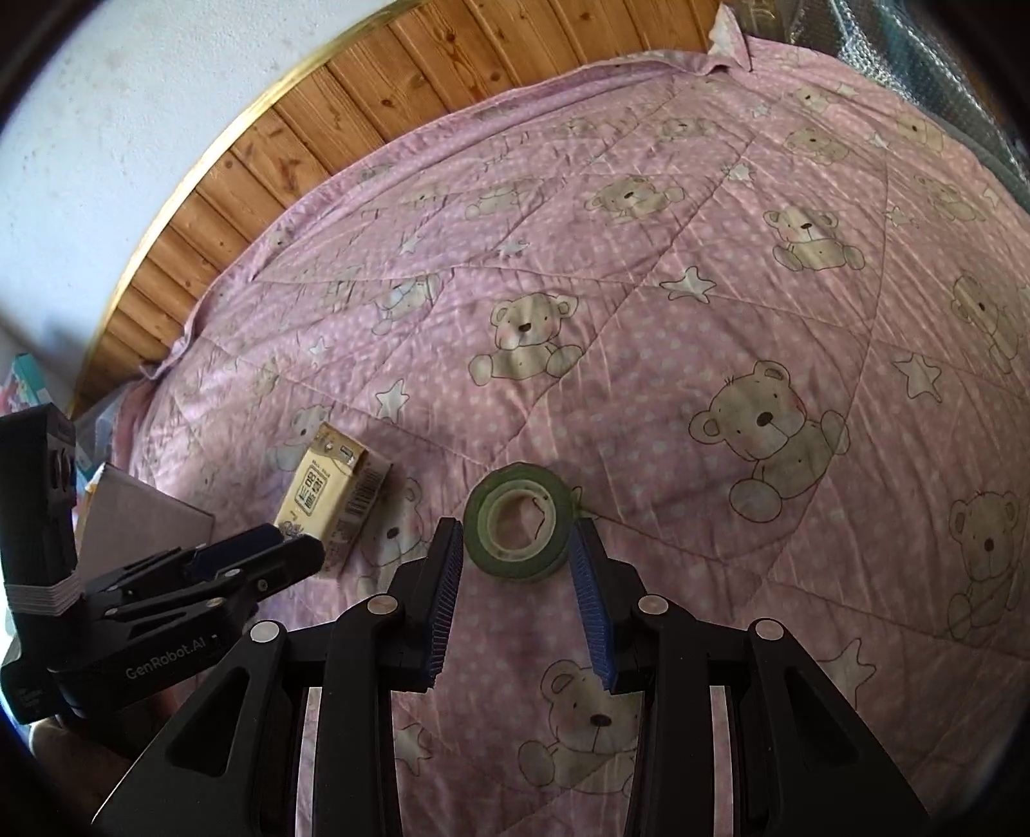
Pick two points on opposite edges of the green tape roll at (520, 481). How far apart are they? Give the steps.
True size ≈ 4.7 cm
Edge pixels: (505, 578), (530, 464)
Apparent size = √((530 - 505)² + (578 - 464)²) = 117 px
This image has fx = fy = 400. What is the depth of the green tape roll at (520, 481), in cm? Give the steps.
Distance from the camera = focal length · true size / apparent size = 400 · 4.7 / 117 = 16.1 cm
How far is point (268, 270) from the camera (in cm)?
49.2
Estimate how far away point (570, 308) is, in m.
0.202
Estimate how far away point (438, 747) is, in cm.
12.5
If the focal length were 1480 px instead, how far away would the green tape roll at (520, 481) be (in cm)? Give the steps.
Distance from the camera = focal length · true size / apparent size = 1480 · 4.7 / 117 = 59.5 cm
